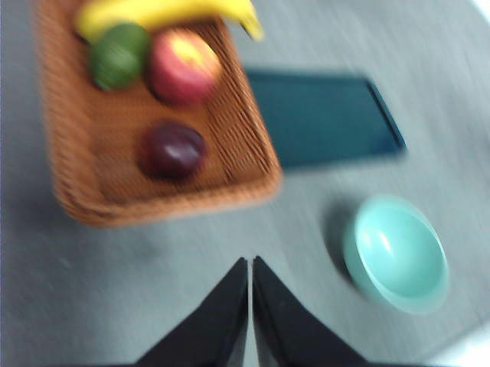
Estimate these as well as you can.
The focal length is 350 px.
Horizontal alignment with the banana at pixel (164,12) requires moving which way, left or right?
left
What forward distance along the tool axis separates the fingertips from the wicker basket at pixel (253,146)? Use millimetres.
248 mm
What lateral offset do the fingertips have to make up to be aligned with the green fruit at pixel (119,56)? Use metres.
0.128 m left
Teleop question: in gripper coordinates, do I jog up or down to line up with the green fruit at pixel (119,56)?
up
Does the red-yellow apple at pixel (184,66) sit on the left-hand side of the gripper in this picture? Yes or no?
yes
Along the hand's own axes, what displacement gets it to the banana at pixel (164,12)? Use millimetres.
95 mm left; 113 mm up; 320 mm forward
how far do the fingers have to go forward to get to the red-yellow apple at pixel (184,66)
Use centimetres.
25.6 cm
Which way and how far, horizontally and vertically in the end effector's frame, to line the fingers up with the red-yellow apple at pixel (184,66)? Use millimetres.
66 mm left; 59 mm up
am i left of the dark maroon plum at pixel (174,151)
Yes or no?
no
